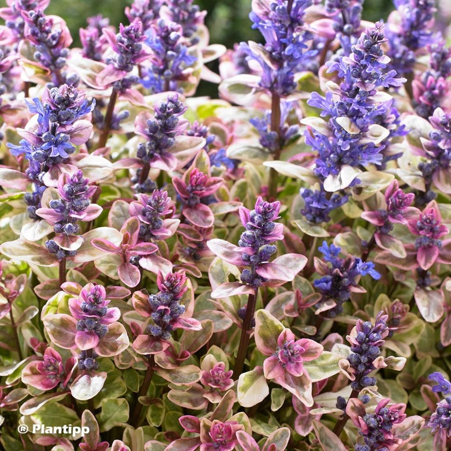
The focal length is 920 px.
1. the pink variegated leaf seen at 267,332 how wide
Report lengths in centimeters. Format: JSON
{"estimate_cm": 1.4}
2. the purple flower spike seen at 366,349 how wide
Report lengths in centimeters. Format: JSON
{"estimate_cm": 1.5}
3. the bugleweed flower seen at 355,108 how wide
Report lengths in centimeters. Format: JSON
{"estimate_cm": 4.1}
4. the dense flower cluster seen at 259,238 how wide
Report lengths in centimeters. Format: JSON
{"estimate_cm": 1.7}
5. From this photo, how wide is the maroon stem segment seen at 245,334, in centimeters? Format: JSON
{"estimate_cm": 0.4}
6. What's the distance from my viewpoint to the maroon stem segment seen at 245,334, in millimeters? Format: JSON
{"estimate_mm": 432}
